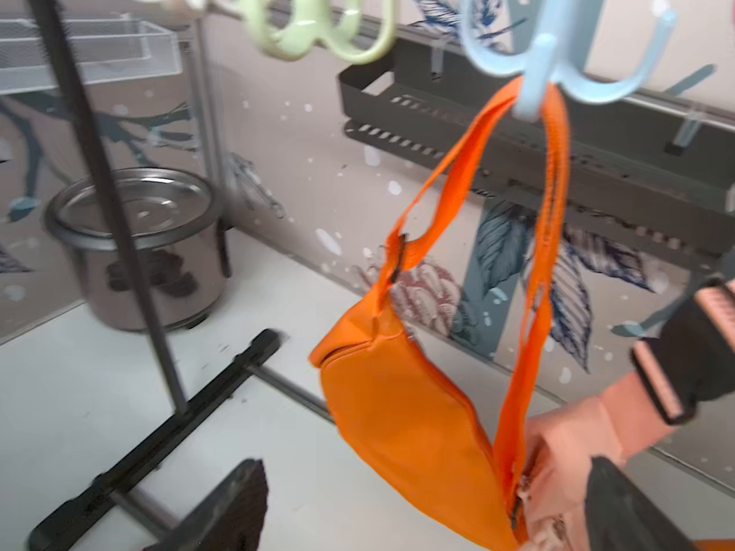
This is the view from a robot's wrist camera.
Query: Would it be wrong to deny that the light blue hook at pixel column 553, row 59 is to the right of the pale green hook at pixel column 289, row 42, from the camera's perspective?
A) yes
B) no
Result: A
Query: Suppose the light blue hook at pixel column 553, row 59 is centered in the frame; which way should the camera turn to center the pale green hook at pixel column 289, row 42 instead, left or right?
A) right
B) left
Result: B
